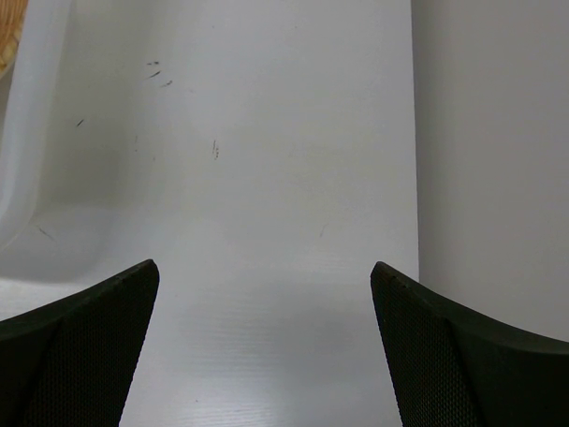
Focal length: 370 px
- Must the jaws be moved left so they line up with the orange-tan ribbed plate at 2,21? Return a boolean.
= true
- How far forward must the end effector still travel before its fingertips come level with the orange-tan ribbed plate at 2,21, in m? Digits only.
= 0.216
